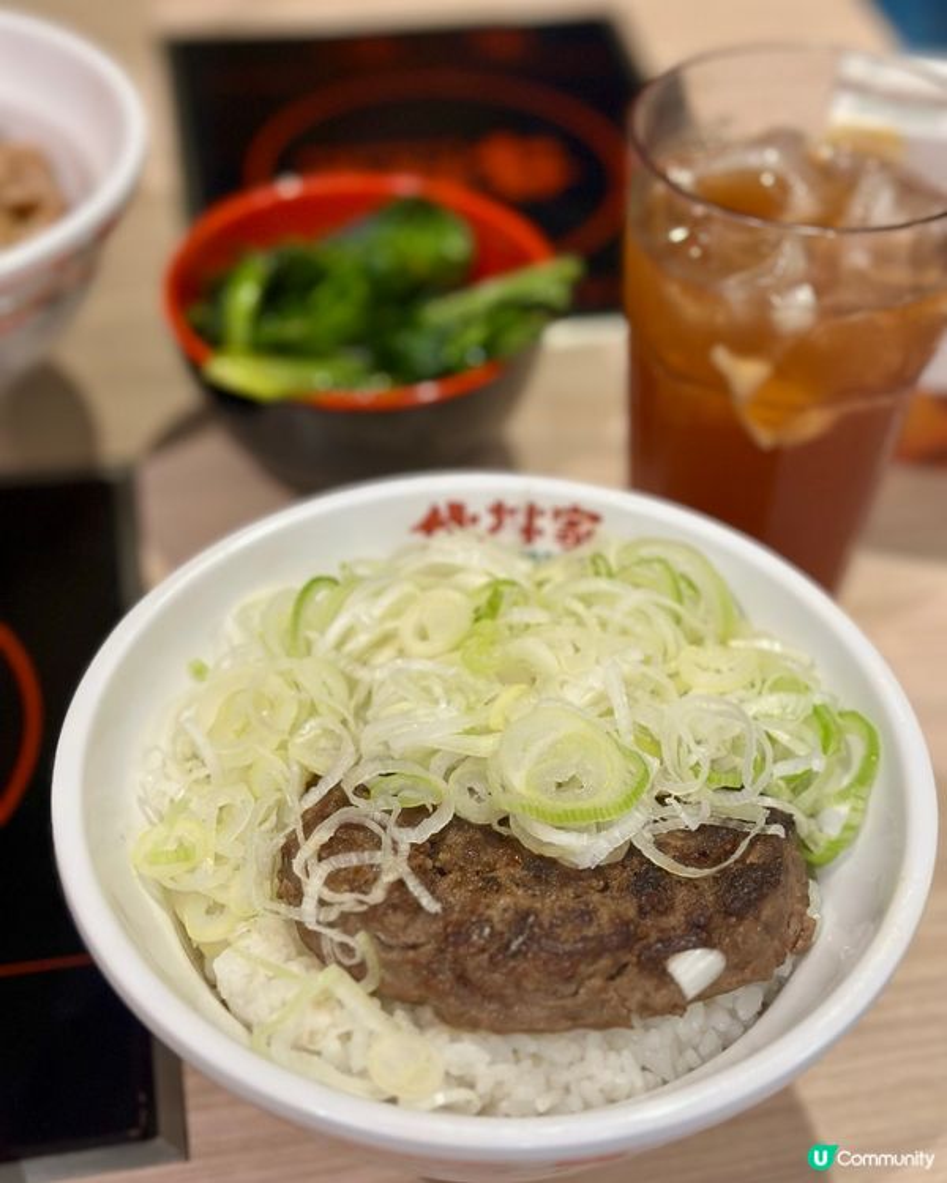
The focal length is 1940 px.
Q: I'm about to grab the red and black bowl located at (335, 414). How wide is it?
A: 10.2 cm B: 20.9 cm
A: A: 10.2 cm
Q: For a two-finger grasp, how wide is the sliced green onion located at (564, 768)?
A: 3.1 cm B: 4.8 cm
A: A: 3.1 cm
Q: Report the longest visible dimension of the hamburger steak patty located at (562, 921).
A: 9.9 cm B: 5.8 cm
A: A: 9.9 cm
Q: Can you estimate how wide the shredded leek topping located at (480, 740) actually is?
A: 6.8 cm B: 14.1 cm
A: B: 14.1 cm
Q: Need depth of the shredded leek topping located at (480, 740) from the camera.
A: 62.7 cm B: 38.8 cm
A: B: 38.8 cm
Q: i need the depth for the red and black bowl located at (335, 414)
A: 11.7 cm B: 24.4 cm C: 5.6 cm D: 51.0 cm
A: D: 51.0 cm
